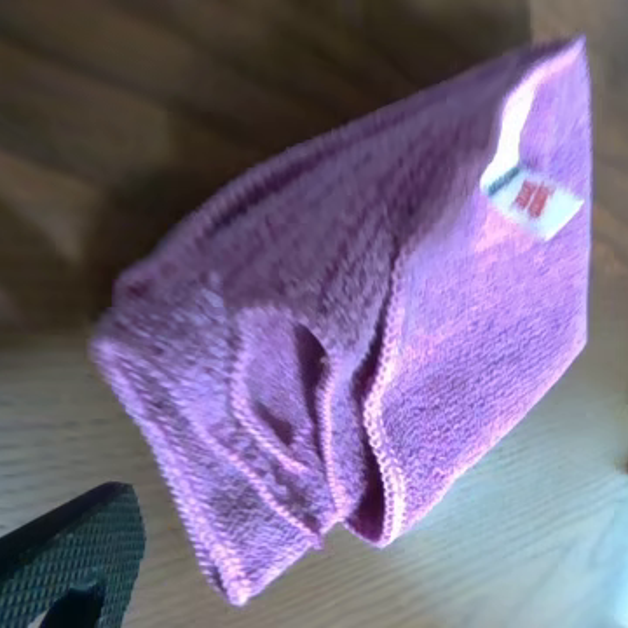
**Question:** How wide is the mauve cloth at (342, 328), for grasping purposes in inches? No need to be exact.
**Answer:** 4 inches.

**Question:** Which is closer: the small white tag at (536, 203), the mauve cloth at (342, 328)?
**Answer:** The mauve cloth.

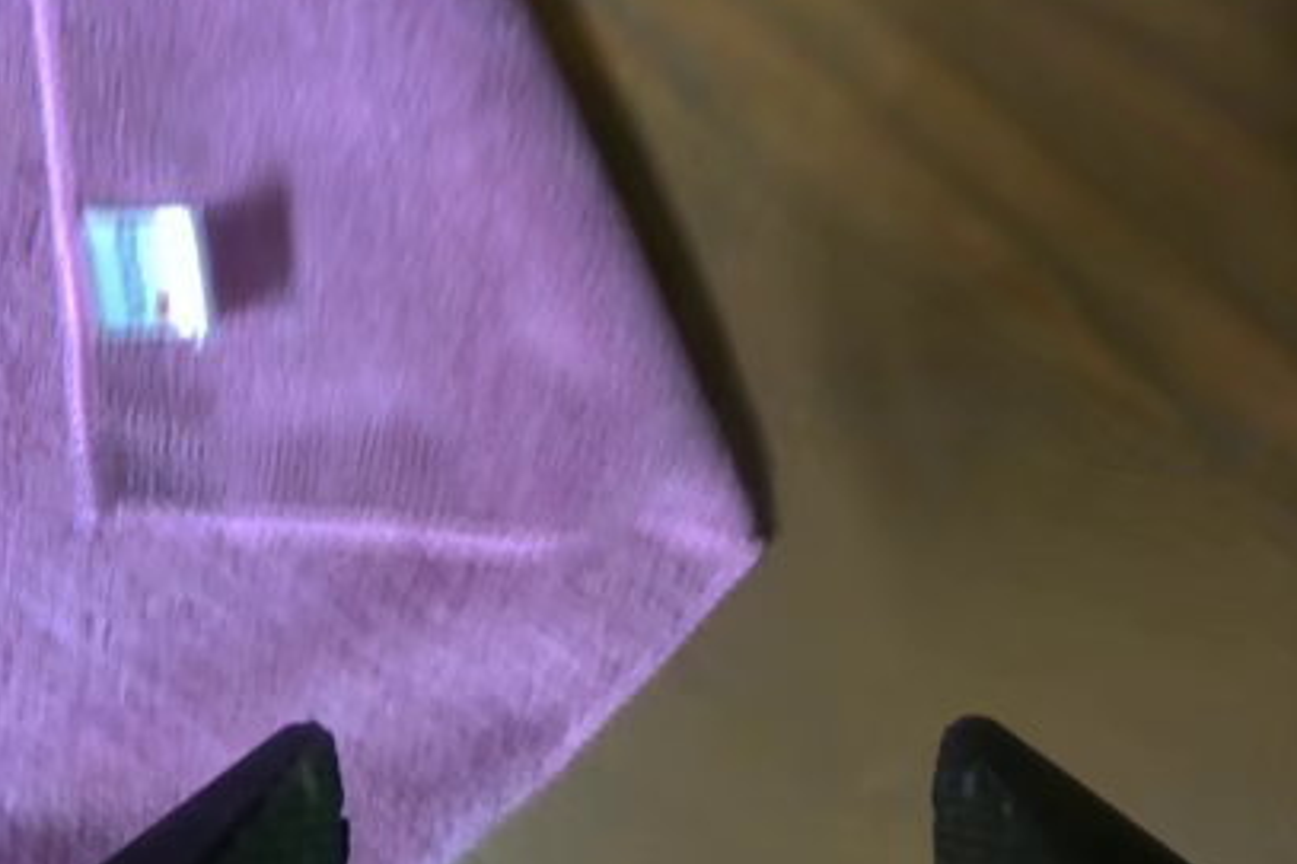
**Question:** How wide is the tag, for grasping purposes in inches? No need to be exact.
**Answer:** 1 inch.

